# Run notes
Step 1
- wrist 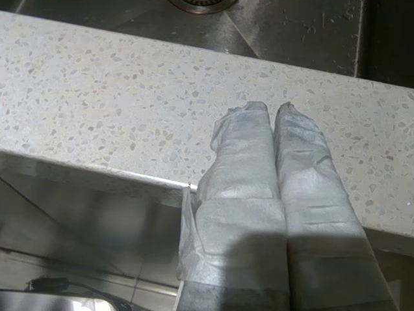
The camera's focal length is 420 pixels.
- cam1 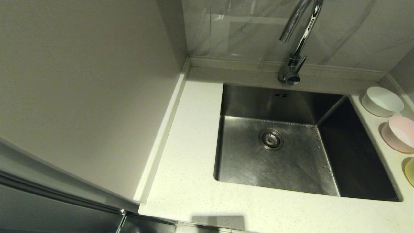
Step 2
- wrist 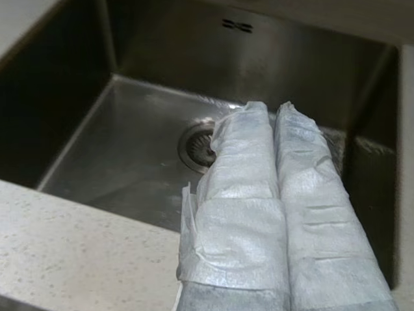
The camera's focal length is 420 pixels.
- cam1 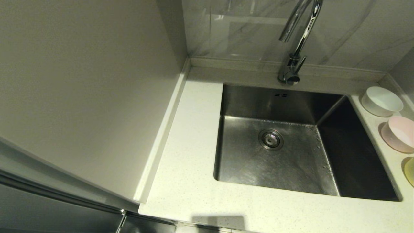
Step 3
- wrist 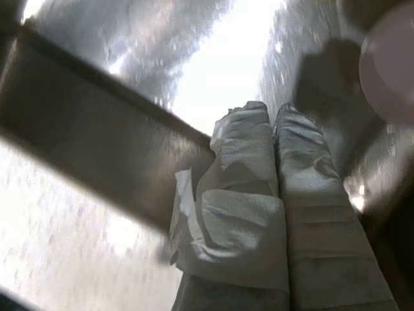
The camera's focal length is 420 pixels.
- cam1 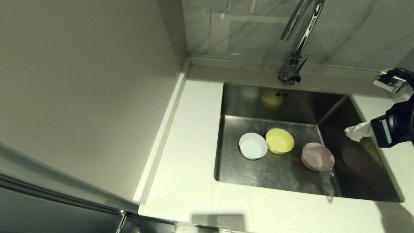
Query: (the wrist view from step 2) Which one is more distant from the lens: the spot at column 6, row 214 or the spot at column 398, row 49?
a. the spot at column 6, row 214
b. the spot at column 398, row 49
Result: b
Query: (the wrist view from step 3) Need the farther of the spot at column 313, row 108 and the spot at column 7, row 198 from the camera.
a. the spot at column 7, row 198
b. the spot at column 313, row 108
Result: b
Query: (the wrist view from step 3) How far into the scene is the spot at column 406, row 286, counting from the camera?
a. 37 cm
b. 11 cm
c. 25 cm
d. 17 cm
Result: a
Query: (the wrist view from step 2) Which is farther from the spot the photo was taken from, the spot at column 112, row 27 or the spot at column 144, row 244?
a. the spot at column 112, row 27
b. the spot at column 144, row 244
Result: a
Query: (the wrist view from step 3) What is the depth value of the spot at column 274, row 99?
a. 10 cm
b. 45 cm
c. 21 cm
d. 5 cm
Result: b
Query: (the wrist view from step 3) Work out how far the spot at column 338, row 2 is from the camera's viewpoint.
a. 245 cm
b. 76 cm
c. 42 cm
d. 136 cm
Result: c
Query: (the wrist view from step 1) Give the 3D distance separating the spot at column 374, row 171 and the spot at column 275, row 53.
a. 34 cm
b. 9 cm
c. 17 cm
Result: a
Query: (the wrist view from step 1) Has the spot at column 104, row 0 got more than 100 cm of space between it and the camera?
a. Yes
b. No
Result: b
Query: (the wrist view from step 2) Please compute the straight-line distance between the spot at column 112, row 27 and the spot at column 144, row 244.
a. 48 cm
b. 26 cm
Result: a
